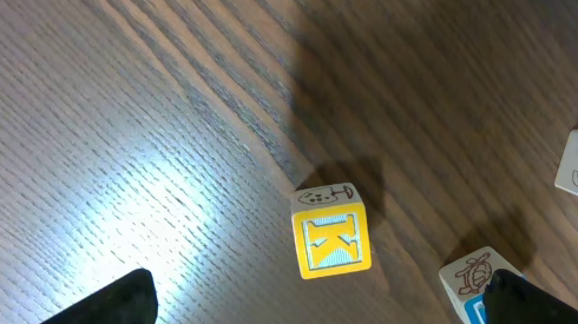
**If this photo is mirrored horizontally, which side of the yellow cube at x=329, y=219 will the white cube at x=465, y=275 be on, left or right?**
left

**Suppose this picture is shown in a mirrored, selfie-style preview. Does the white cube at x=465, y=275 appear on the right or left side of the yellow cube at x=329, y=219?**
left

